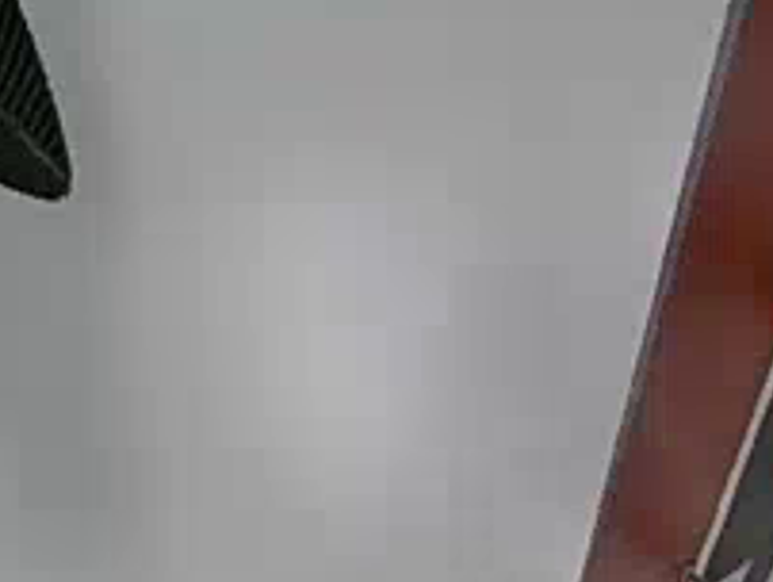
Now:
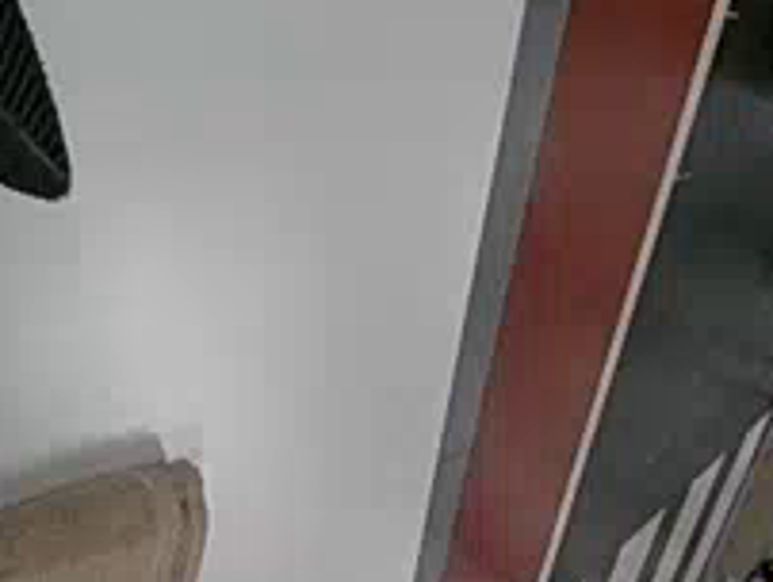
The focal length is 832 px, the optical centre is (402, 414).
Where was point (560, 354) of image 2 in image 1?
[735, 319]
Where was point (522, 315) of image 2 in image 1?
[695, 277]
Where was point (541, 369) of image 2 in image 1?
[713, 335]
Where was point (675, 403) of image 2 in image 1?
out of view
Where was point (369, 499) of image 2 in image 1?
[547, 460]
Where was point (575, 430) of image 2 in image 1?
[748, 402]
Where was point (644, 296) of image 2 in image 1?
out of view
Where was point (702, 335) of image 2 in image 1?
out of view
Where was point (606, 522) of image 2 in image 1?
out of view
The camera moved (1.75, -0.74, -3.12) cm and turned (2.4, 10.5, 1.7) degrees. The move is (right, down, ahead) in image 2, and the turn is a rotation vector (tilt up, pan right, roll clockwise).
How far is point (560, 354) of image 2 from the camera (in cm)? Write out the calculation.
In image 1: (735, 319)
Lens distortion: small
Corrected for the turn = (735, 319) rotated by (-2.4, -10.5, -1.7) degrees = (565, 351)
Shift in x = 565 − 560 = 5 px, too small to triangulate
Depth ≈ 285.5 cm
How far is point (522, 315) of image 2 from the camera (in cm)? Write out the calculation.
In image 1: (695, 277)
Lens distortion: small
Corrected for the turn = (695, 277) rotated by (-2.4, -10.5, -1.7) degrees = (528, 312)
Shift in x = 528 − 522 = 6 px, too small to triangulate
Depth ≈ 251.0 cm
